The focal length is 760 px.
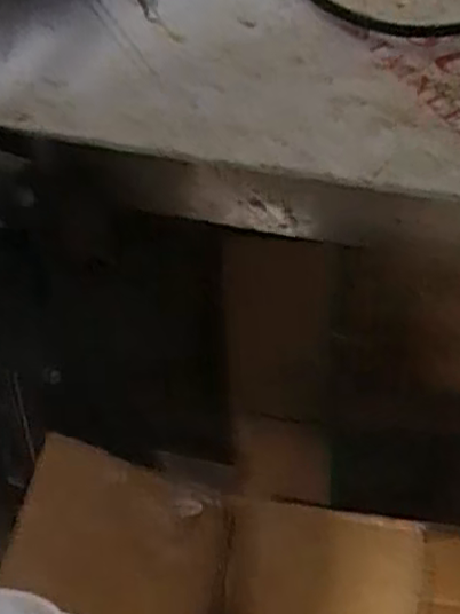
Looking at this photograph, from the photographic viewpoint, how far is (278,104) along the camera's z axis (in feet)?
1.521

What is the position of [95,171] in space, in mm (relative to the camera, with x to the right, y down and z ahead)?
(-78, -80, 472)

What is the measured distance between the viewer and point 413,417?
2.510 feet

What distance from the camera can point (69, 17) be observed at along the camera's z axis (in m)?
0.542

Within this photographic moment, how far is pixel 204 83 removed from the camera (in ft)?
1.591

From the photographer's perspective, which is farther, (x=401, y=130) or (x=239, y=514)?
(x=239, y=514)

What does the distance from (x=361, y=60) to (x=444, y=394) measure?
0.381 m

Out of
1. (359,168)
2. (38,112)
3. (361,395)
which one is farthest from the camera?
(361,395)

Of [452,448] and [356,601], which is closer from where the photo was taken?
[356,601]

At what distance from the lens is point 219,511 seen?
0.494m

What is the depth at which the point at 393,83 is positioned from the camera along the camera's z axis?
464 mm

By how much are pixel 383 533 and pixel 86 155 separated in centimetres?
29.4

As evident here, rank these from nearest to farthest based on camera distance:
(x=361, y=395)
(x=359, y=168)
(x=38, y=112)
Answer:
1. (x=359, y=168)
2. (x=38, y=112)
3. (x=361, y=395)

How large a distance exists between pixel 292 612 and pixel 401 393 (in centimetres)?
33.1

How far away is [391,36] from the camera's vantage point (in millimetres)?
484

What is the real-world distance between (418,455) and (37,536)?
0.471 m

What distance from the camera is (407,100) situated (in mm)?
455

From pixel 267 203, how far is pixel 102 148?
0.101 m

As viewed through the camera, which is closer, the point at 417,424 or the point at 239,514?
the point at 239,514

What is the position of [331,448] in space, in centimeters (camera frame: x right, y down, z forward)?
(11.0, 15.3, 80.8)

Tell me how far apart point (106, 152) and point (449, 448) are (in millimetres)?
492

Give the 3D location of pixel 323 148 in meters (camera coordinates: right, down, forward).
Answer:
(0.054, -0.090, 0.436)

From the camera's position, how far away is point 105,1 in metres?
0.543
